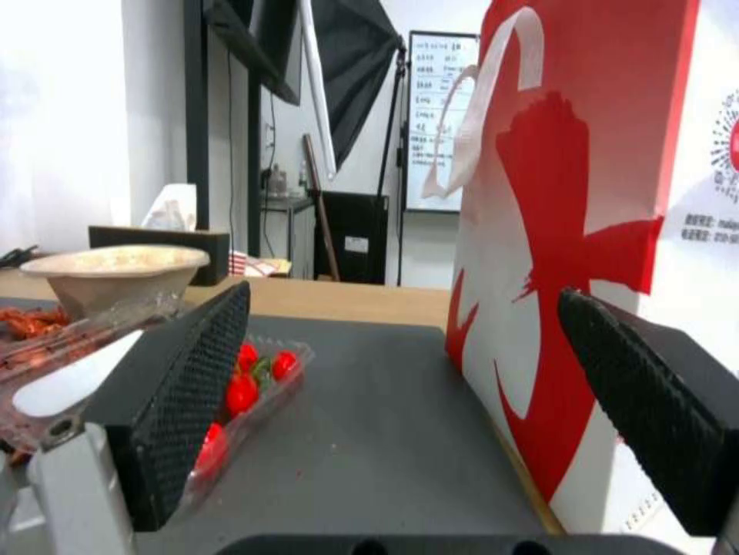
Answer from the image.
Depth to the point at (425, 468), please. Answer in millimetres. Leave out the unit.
303
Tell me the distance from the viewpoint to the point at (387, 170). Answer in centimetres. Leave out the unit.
268.7
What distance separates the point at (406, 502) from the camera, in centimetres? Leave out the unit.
27.0
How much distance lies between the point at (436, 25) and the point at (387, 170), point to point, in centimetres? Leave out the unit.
78.4
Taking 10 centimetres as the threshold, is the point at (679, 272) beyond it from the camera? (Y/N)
Y
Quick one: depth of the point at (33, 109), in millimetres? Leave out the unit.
760
